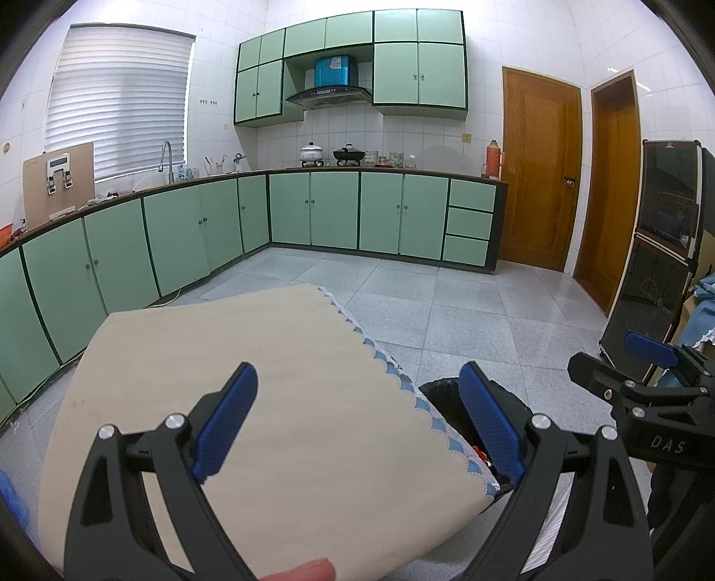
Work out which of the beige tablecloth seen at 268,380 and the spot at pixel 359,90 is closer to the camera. The beige tablecloth seen at 268,380
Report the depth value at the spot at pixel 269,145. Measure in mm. About 2819 millimeters
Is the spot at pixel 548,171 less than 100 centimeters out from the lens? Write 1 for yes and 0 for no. 0
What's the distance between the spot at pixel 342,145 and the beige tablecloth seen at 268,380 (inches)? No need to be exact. About 111 inches
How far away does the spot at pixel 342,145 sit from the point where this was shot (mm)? About 2601 millimeters
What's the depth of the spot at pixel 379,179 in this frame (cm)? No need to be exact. About 212 centimeters
